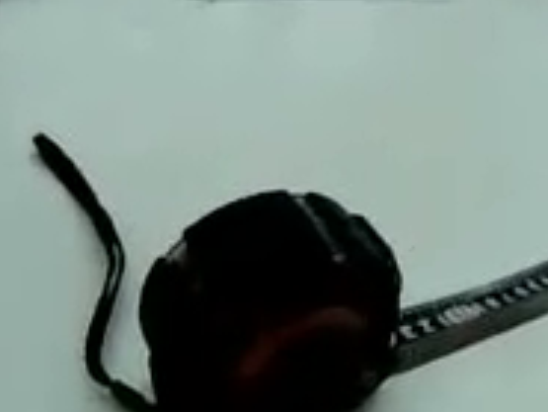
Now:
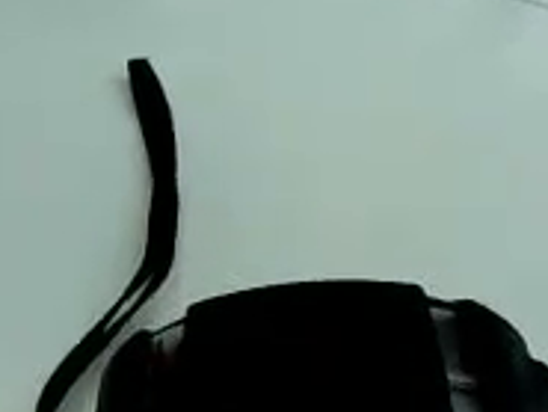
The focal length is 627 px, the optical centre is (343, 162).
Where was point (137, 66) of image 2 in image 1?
[40, 141]
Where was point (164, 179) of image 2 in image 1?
[94, 212]
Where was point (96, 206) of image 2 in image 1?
[57, 244]
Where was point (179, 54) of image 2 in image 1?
[60, 121]
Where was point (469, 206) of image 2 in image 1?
[300, 165]
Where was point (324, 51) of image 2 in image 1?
[159, 90]
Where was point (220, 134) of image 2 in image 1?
[115, 172]
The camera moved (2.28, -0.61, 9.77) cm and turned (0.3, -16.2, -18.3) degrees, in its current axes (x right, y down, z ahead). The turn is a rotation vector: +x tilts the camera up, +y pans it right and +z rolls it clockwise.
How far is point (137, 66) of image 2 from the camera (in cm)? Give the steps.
Match in image 1: (40, 141)
Lens distortion: too large to triangulate
Depth by eye ~ 24.5 cm
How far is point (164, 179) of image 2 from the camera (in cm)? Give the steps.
Match in image 1: (94, 212)
Lens distortion: too large to triangulate
Depth by eye ~ 20.6 cm
